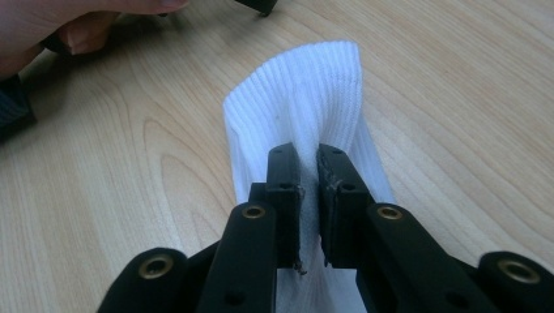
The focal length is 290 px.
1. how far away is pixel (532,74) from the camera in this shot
About 15 centimeters from the camera.
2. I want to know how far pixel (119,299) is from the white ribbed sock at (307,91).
Approximately 10 centimeters.
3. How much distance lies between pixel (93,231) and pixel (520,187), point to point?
It comes to 20 centimeters.
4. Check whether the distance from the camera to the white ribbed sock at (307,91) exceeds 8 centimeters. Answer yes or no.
Yes
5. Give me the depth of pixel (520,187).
Around 13 centimeters.
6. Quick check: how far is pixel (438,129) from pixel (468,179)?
Close to 3 centimeters.
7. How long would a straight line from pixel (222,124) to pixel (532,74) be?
Close to 17 centimeters.
